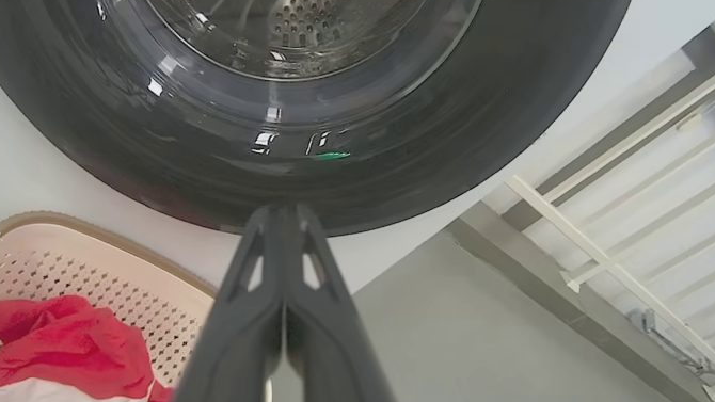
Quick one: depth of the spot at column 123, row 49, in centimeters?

It's roughly 38 centimeters from the lens.

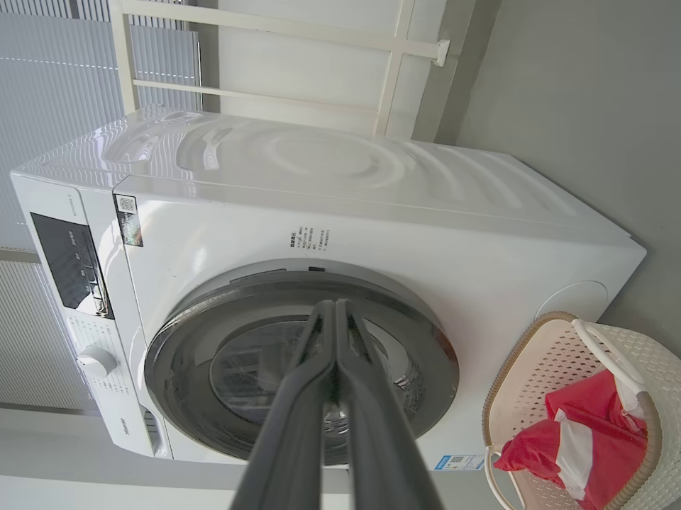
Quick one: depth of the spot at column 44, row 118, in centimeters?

It's roughly 103 centimeters from the lens.

